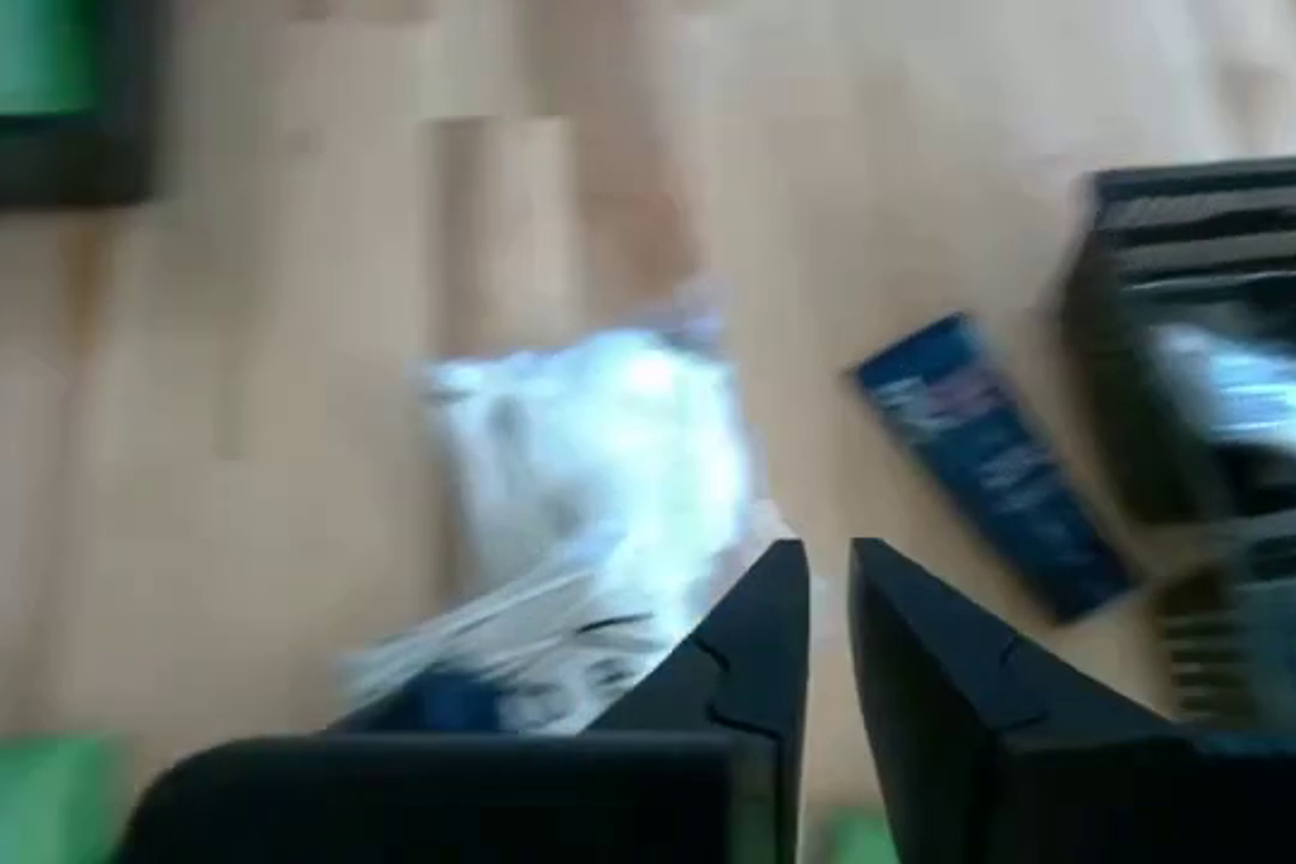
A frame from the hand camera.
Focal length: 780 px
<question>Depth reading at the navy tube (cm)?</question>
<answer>23.6</answer>
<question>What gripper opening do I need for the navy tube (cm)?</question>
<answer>3.5</answer>
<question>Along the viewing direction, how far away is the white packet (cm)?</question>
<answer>20.3</answer>
